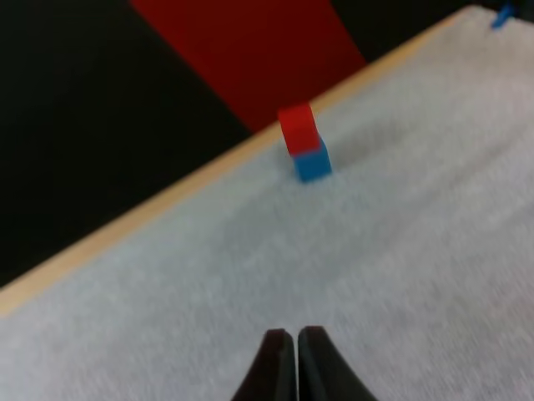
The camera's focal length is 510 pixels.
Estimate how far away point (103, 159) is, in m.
0.890
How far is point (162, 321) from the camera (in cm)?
52.0
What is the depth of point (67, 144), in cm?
84.8
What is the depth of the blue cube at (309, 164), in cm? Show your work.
Real span: about 4.1 cm
Opposite edges: (296, 171), (327, 155)
Apparent span = sqrt((327 - 296)^2 + (171 - 155)^2) = 35 px
Distance from the camera = focal length * real span / apparent span = 510 * 4.1 / 35 = 59.7 cm
